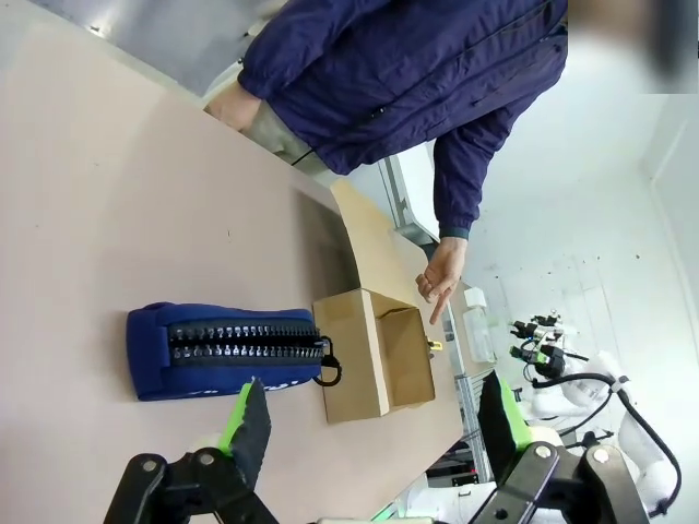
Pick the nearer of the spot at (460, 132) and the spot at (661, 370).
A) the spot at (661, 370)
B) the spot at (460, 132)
B) the spot at (460, 132)
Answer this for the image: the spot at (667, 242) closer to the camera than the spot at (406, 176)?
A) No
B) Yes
A) No
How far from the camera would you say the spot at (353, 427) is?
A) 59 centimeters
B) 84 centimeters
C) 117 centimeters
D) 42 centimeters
A) 59 centimeters
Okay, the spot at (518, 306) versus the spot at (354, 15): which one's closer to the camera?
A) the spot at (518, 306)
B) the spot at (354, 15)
B) the spot at (354, 15)
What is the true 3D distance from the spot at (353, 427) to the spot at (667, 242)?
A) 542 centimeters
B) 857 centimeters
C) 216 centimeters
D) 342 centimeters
D) 342 centimeters
